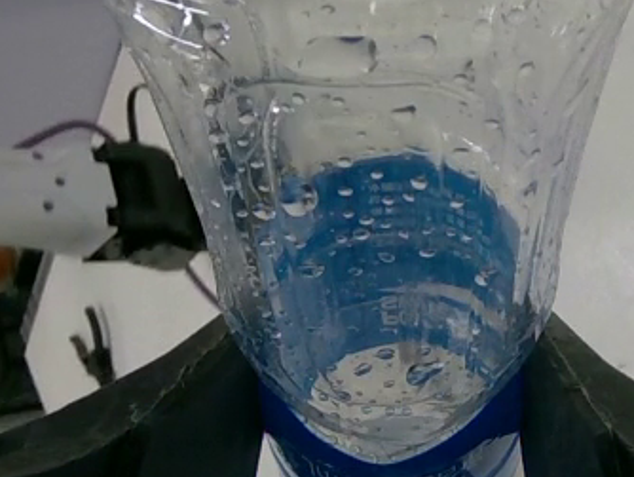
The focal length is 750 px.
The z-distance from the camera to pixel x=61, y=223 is 496 millimeters.
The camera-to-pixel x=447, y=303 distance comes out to 83 millimeters.
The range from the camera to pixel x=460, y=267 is 82 millimeters.
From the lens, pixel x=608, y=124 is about 379 millimeters away.
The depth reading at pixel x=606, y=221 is 384 millimeters.
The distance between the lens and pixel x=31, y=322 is 1118 millimeters.
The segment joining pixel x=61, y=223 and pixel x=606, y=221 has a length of 334 millimeters.
